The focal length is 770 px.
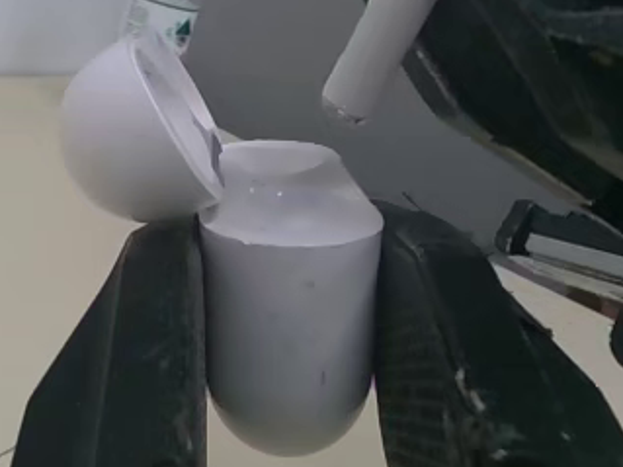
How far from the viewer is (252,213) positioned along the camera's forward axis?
0.084 metres

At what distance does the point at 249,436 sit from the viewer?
3.54 inches

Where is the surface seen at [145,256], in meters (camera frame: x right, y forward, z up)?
(-0.017, 0.077, -0.002)

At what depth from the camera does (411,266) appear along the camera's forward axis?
7.8cm

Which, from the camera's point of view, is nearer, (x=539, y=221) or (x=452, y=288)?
(x=452, y=288)

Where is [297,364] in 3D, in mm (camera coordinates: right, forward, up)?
(-2, 84, -14)

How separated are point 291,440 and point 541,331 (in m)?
0.033

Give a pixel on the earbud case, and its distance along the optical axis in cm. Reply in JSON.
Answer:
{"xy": [282, 356], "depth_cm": 8.4}

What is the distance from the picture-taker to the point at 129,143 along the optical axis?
8.1 centimetres

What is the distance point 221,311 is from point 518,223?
7.3 cm

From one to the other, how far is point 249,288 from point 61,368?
23 mm

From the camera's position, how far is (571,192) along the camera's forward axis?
0.098m

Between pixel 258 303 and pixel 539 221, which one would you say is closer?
pixel 258 303

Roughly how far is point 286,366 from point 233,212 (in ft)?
0.058

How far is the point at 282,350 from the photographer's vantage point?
3.31 inches

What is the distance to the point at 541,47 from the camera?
6.8 centimetres

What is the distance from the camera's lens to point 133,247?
7.9 cm
